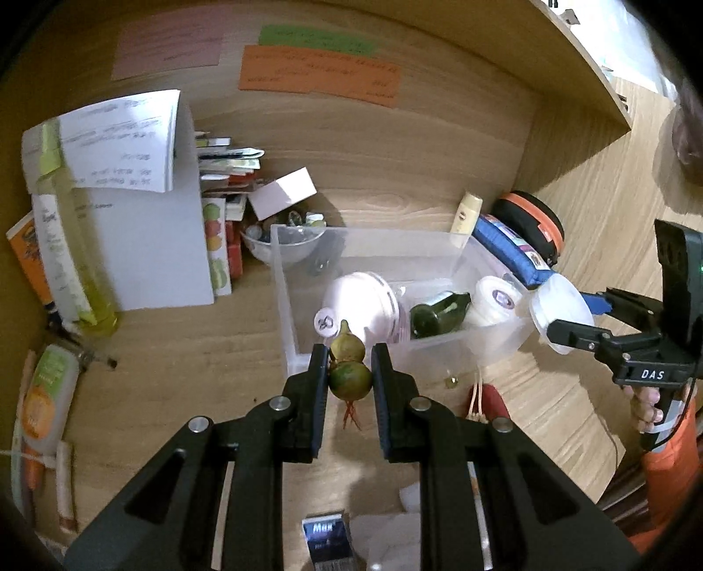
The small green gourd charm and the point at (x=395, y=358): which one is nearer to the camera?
The small green gourd charm is nearer the lens.
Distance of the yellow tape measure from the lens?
I can't tell, because I don't see any yellow tape measure.
